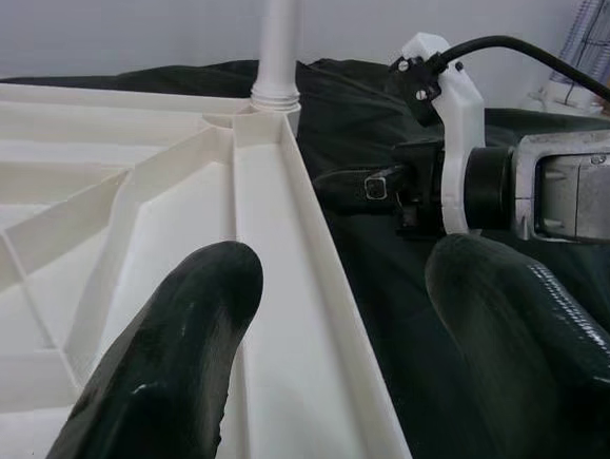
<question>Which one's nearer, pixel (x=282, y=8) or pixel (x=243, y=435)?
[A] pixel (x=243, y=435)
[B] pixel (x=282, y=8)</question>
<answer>A</answer>
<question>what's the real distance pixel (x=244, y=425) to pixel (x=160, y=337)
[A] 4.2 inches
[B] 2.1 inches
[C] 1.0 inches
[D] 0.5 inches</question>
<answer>A</answer>
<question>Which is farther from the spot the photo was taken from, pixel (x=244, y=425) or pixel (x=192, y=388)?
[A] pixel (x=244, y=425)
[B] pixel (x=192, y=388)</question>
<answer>A</answer>
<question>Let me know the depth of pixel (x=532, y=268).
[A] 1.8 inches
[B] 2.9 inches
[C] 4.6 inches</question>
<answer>B</answer>
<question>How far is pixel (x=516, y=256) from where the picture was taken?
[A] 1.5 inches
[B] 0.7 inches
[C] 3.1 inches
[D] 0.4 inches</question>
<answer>C</answer>
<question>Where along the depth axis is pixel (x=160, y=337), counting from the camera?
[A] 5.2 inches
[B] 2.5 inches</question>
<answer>B</answer>
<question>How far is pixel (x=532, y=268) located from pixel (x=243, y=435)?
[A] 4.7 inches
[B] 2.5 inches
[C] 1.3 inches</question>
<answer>A</answer>
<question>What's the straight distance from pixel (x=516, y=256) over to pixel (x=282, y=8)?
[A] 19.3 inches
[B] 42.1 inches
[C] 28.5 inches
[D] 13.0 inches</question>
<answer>D</answer>
